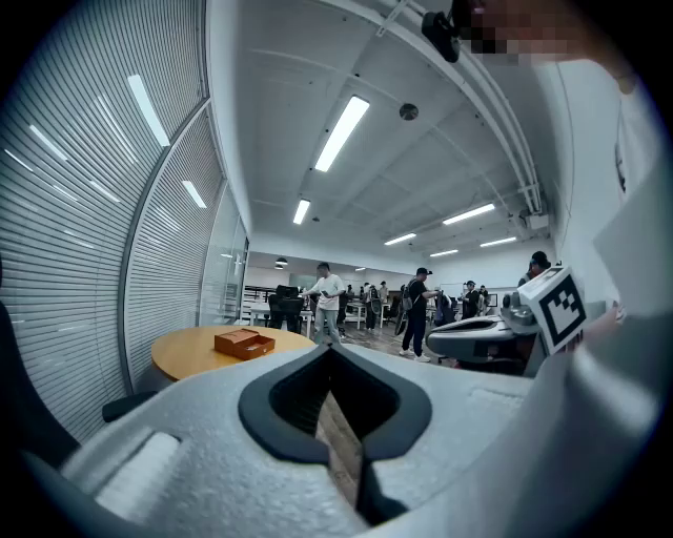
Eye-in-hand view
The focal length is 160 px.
Query: Now determine: the spot at (372, 339) or the box at (243, 343), which is farther from the camera?
A) the spot at (372, 339)
B) the box at (243, 343)
Result: A)
Query: Say the depth of the spot at (423, 193).
A) 3.57 m
B) 1.27 m
C) 2.13 m
Result: A)
Query: closer one? the spot at (435, 184) / the spot at (298, 130)
A) the spot at (435, 184)
B) the spot at (298, 130)
Result: B)
